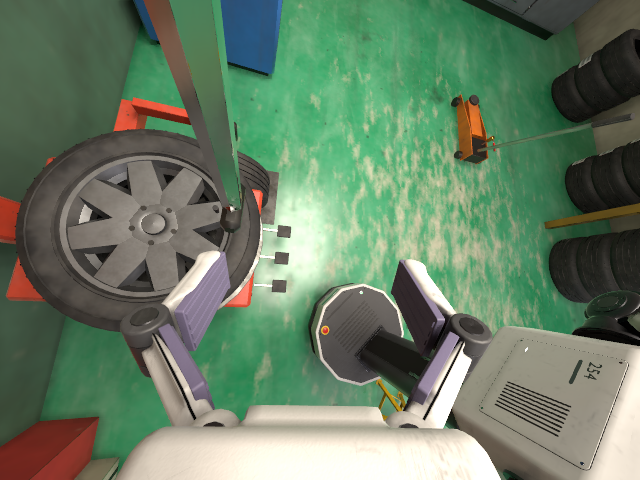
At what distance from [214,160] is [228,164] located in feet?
0.058

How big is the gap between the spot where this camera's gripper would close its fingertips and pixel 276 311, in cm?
144.3

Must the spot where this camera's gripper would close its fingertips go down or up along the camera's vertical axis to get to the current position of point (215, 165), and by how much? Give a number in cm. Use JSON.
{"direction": "up", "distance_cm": 9.9}

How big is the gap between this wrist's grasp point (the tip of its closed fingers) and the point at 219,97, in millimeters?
139

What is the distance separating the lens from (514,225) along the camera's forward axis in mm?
2224

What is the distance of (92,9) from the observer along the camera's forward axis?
1136 millimetres

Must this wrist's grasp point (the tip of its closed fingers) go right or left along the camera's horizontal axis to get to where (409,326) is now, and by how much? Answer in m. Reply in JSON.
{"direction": "right", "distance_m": 0.049}

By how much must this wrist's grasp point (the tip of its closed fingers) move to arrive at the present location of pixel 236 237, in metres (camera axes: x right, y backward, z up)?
(-0.238, -0.537, 0.026)

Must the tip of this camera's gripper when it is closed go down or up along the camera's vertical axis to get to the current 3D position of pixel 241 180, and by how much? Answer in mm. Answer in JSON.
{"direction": "up", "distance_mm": 201}

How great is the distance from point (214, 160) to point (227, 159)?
0.50 inches

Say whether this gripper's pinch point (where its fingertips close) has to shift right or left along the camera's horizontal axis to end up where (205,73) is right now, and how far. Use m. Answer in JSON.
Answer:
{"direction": "left", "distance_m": 0.065}

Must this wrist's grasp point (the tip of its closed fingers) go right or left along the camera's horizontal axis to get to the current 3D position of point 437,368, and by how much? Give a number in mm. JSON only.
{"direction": "right", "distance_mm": 42}

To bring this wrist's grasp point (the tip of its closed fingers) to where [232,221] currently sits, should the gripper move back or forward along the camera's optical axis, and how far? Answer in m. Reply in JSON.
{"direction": "forward", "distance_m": 0.276}

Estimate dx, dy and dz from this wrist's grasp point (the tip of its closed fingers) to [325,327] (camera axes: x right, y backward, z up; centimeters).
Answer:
(3.5, -115.5, -46.9)

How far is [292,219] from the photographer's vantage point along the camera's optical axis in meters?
1.612

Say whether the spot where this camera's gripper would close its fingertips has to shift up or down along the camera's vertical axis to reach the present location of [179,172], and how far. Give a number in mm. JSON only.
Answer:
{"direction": "up", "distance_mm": 215}

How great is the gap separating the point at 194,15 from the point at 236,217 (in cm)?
32.8

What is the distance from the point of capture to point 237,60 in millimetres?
1593

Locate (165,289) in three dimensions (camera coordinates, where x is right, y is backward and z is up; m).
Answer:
(-0.406, -0.609, -0.130)

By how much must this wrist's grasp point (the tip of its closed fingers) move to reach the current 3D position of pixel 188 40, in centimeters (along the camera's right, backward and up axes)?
(-6.4, 1.6, 12.1)
